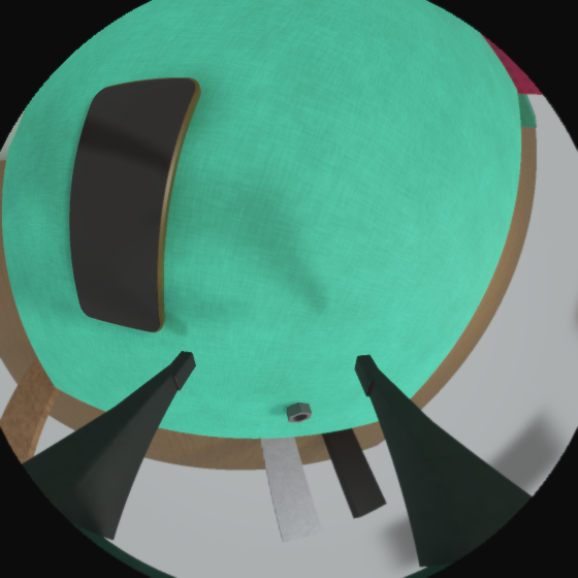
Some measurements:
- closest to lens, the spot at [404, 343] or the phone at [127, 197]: the phone at [127, 197]
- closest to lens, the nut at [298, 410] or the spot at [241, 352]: the spot at [241, 352]
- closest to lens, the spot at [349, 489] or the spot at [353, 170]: the spot at [353, 170]
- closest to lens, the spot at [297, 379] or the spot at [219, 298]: the spot at [219, 298]
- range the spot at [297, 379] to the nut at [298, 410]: 4.8 cm
